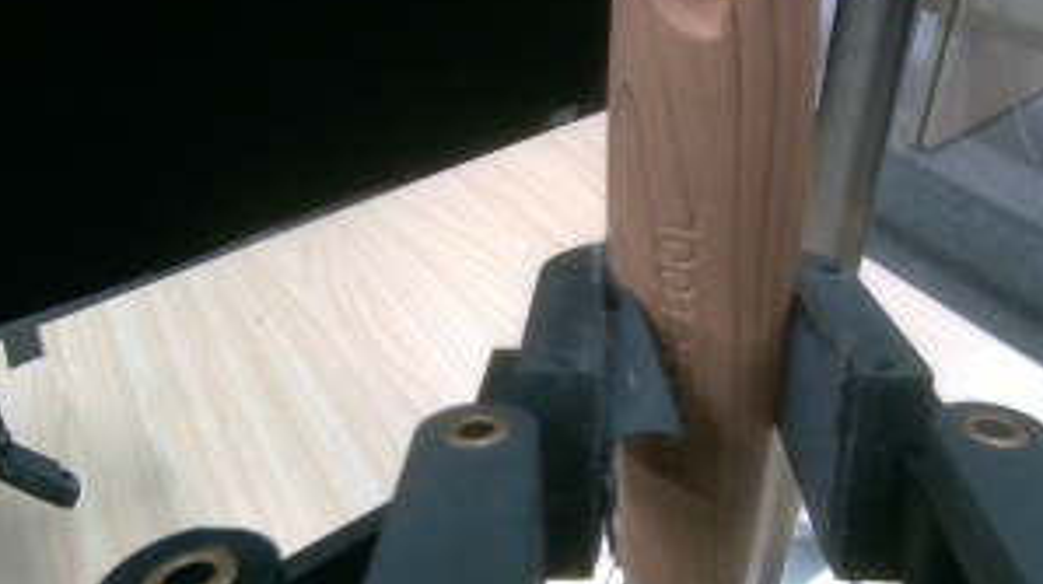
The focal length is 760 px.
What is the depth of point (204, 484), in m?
0.447
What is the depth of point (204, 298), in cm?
57.0
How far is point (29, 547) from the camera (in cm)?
41.9
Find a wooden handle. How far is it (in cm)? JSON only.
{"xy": [715, 40], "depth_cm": 7.9}
